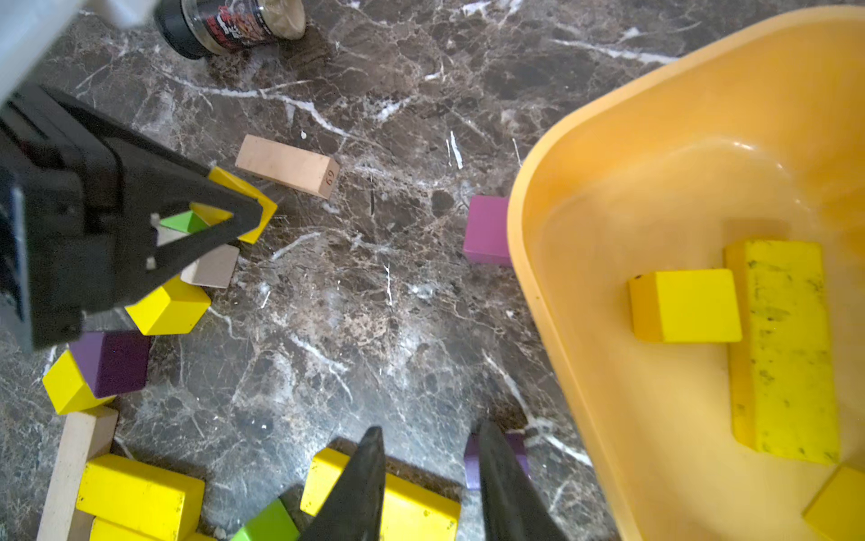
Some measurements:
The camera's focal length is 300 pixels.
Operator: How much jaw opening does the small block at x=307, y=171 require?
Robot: 1.0 inches
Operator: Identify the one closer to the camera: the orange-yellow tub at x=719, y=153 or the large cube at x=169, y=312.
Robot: the orange-yellow tub
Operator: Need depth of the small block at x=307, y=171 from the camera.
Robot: 8.2 inches
